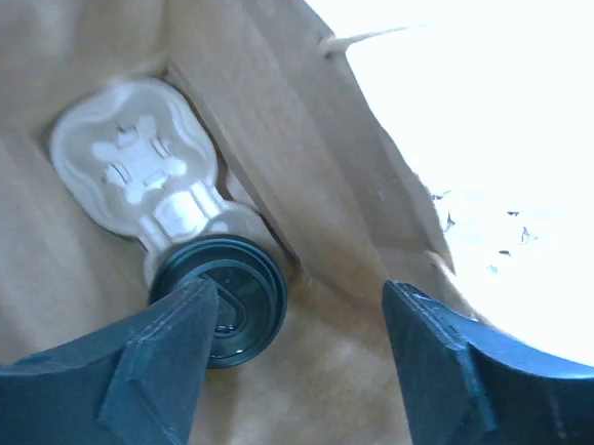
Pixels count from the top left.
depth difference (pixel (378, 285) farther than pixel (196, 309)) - 8cm
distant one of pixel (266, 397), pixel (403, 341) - pixel (266, 397)
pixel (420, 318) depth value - 10cm
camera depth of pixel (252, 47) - 16cm
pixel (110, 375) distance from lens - 7cm
